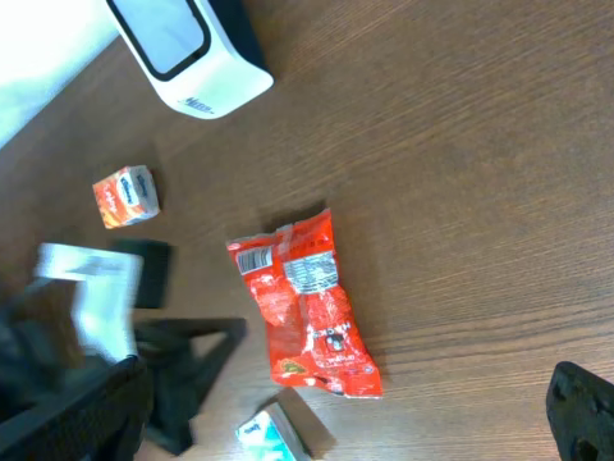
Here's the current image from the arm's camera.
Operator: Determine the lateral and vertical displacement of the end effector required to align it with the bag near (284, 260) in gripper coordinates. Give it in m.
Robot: Shift 0.055 m left and 0.099 m down.
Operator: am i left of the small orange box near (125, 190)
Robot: No.
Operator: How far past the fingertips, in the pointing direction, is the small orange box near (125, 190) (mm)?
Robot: Roughly 348 mm ahead of the tips.
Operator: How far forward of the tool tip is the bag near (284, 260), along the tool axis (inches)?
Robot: About 9.3 in, forward only.
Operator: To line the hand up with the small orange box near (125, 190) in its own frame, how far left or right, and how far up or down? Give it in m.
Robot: It's 0.241 m left and 0.075 m down.
